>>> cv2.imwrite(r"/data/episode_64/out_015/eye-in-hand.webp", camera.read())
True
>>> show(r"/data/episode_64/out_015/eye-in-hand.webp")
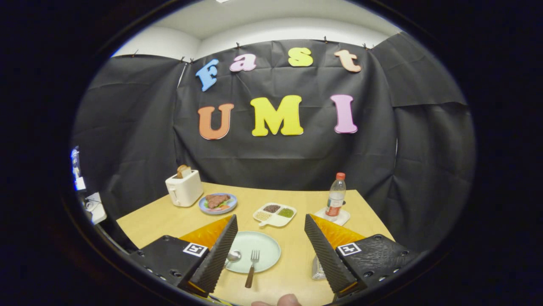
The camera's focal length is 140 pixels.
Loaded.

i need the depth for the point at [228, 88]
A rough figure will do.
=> It's 911 millimetres away.
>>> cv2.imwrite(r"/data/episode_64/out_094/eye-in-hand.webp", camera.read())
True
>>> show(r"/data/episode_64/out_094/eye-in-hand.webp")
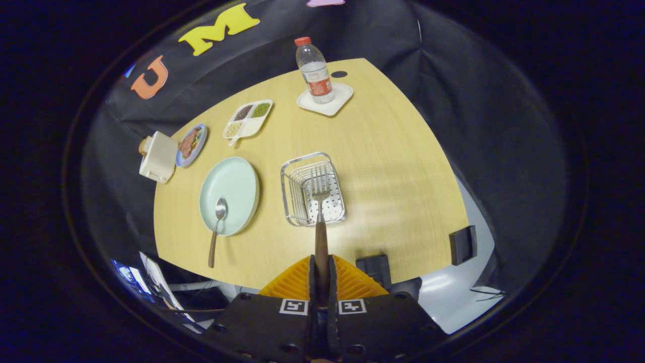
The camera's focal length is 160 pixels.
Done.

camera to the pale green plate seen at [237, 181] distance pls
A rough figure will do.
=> 349 millimetres from the camera.
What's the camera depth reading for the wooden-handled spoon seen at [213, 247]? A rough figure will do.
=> I'd estimate 255 millimetres.
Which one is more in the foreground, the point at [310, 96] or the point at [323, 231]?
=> The point at [323, 231] is closer.
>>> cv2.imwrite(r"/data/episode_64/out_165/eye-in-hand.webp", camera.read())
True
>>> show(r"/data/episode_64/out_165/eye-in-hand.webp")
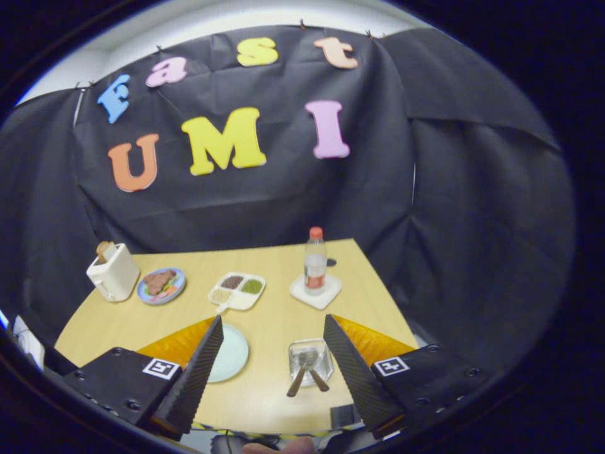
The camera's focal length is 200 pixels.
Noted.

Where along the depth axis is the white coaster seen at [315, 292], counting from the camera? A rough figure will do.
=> The white coaster seen at [315, 292] sits about 551 millimetres away.
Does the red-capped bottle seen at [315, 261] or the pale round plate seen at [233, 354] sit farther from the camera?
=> I think the red-capped bottle.
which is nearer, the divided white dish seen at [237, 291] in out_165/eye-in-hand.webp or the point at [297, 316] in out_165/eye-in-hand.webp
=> The point at [297, 316] in out_165/eye-in-hand.webp is closest.
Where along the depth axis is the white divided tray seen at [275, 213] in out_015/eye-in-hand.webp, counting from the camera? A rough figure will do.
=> Looks like 529 millimetres.
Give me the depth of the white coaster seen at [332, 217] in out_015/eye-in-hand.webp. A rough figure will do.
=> I'd estimate 447 millimetres.
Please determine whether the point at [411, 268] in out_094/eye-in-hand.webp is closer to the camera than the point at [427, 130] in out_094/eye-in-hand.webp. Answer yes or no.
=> yes
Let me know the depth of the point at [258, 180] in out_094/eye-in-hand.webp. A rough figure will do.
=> I'd say 345 millimetres.
